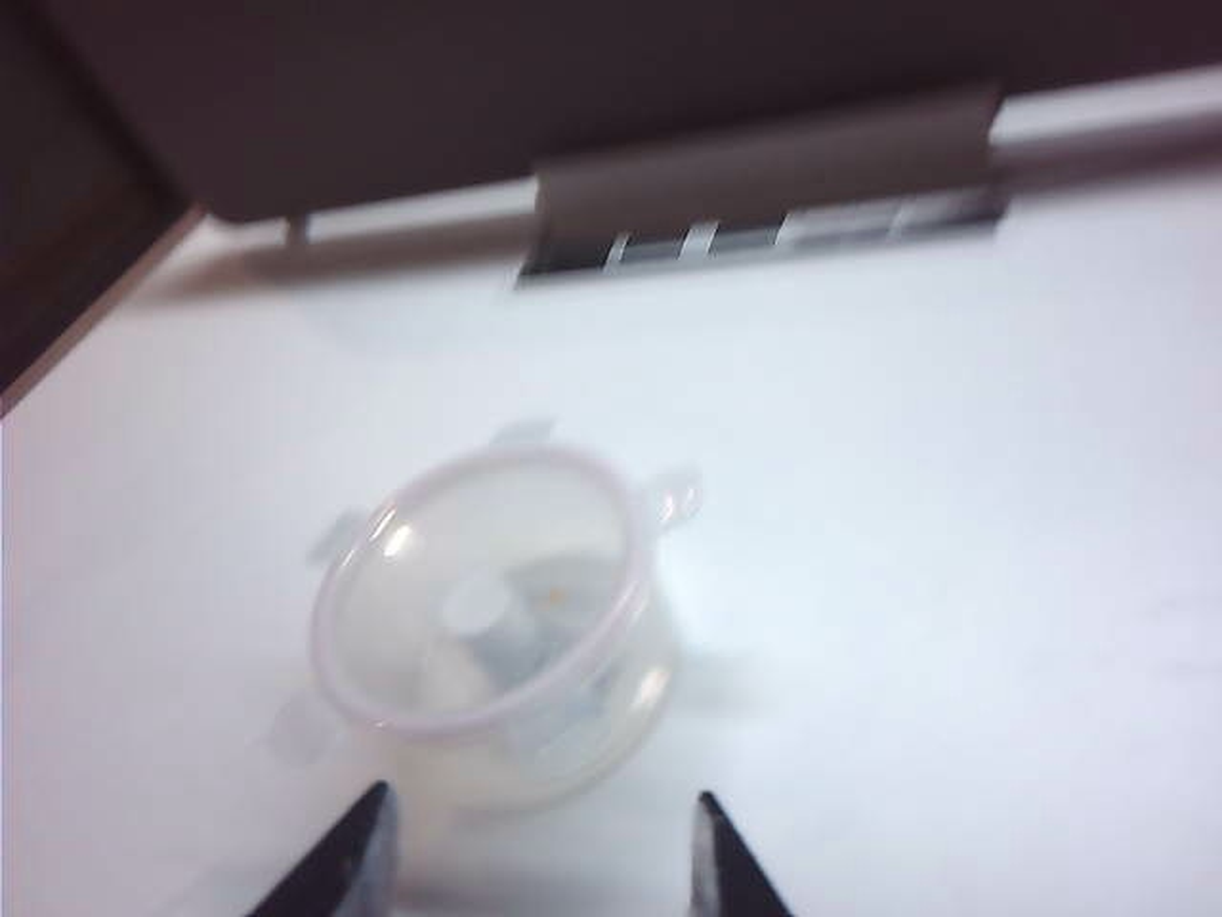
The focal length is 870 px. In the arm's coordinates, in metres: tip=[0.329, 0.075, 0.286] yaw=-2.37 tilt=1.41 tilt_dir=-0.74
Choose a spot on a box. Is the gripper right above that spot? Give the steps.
Box: at (556, 738)
Going straight down, the gripper lands: below the picture
Error right in the picture ≈ -0.120 m
Error up in the picture ≈ 0.167 m
Picture right, in the arm's axes = (cos(yaw), sin(yaw)) = (cos(-2.37), sin(-2.37)) = (-0.717, -0.697)
Picture up, in the arm's axes = (-sin(yaw), cos(yaw)) = (0.697, -0.717)
Move = error right · picture right + error up · picture up = -0.120 · (-0.717, -0.697) + 0.167 · (0.697, -0.717) = (0.202, -0.036) m
New position = tip + move = (0.329, 0.075) + (0.202, -0.036) = (0.531, 0.039) m
Distance to move = √(0.202² + (-0.036)²) = 0.205 m
Lined up (within 0.02 m)? 0.205 ≥ 0.02, so no
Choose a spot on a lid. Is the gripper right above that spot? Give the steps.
Lid: at (482, 587)
Going straight down, the gripper lands: below the picture
Error right in the picture ≈ -0.132 m
Error up in the picture ≈ 0.206 m
Picture right, in the arm's axes = (cos(yaw), sin(yaw)) = (cos(-2.37), sin(-2.37)) = (-0.717, -0.697)
Picture up, in the arm's axes = (-sin(yaw), cos(yaw)) = (0.697, -0.717)
Move = error right · picture right + error up · picture up = -0.132 · (-0.717, -0.697) + 0.206 · (0.697, -0.717) = (0.238, -0.056) m
New position = tip + move = (0.329, 0.075) + (0.238, -0.056) = (0.567, 0.019) m
Distance to move = √(0.238² + (-0.056)²) = 0.244 m
Lined up (within 0.02 m)? 0.244 ≥ 0.02, so no
